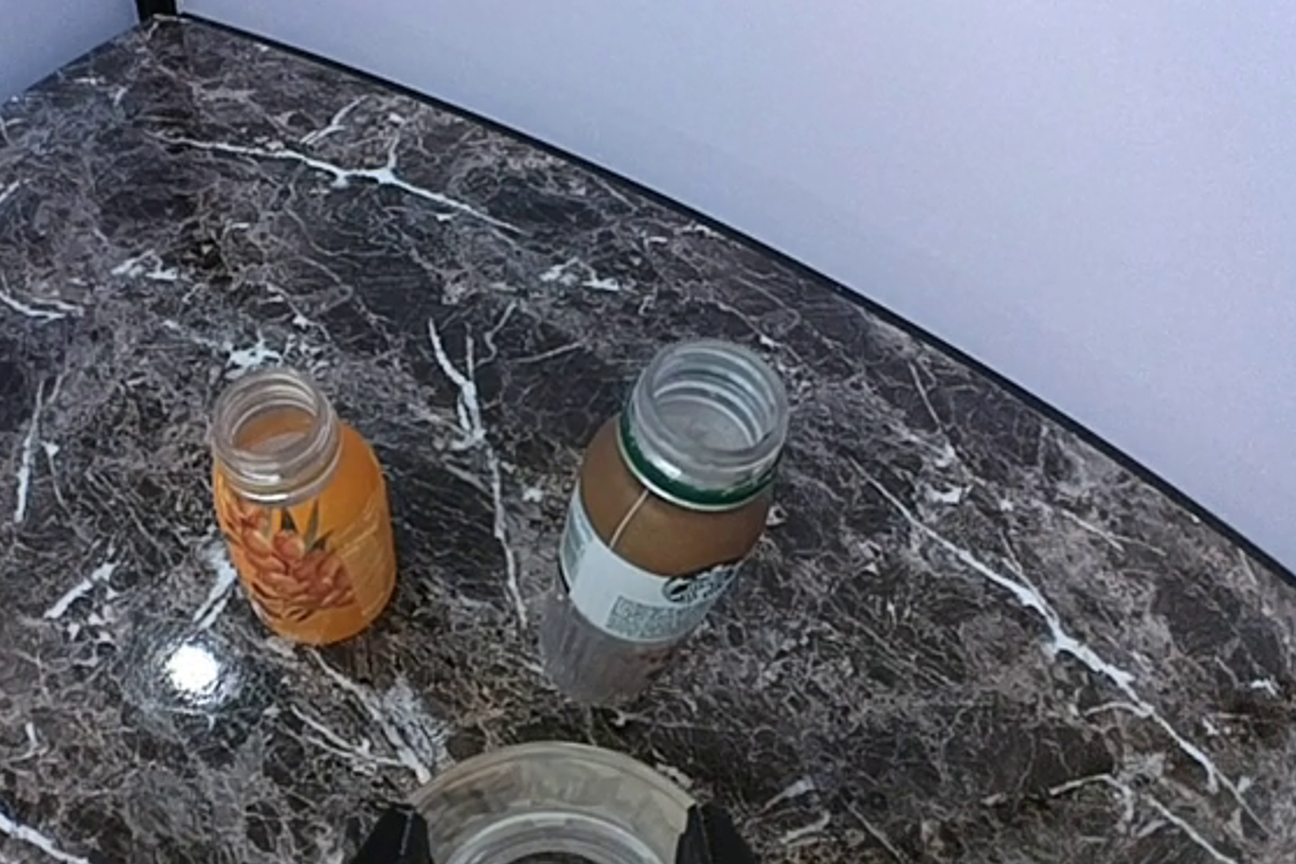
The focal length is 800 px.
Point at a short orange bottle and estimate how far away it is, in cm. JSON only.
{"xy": [303, 512], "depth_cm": 23.7}
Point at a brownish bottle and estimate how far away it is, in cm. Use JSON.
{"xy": [663, 519], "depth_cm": 18.6}
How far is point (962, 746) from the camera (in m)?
0.30
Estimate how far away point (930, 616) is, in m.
0.34
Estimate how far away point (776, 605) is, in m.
0.33
